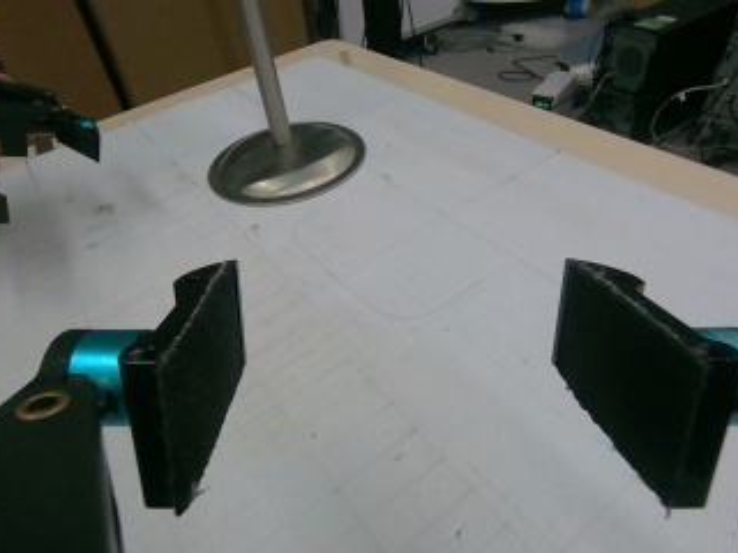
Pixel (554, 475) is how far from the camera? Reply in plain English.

Looking through the camera, pixel (554, 475) is about 22.3 centimeters away.

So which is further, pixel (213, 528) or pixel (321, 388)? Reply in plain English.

Ranking pixel (213, 528) and pixel (321, 388) by depth, the farther comes out as pixel (321, 388).

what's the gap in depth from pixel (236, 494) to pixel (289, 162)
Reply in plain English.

Behind pixel (236, 494), at a greater camera distance, sits pixel (289, 162), by 21.5 centimeters.

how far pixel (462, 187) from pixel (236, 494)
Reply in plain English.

distance from pixel (462, 187) to pixel (236, 494) is roughly 27.8 centimeters

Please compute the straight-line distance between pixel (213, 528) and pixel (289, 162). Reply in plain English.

From pixel (213, 528) to pixel (289, 162) it is 31.2 centimeters.

